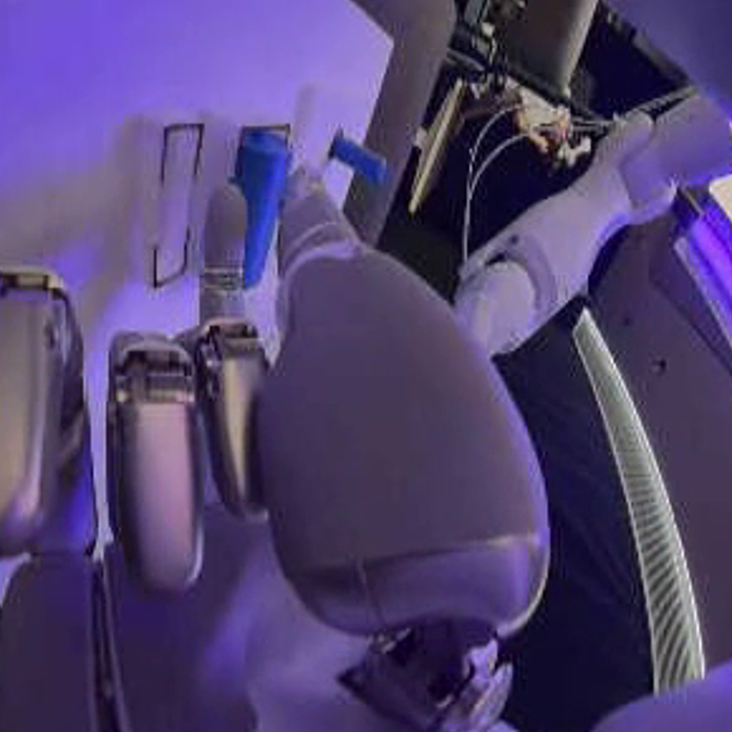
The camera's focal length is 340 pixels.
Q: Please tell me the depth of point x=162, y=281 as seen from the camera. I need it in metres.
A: Estimated at 0.121 metres.
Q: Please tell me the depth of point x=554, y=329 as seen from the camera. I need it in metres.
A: Estimated at 2.626 metres.
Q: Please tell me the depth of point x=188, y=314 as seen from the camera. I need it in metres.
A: Estimated at 0.167 metres.
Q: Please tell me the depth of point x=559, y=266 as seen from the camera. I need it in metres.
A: Estimated at 0.393 metres.
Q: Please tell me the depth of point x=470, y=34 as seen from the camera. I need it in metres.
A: Estimated at 0.600 metres.
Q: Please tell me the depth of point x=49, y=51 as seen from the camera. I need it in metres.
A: Estimated at 0.044 metres.
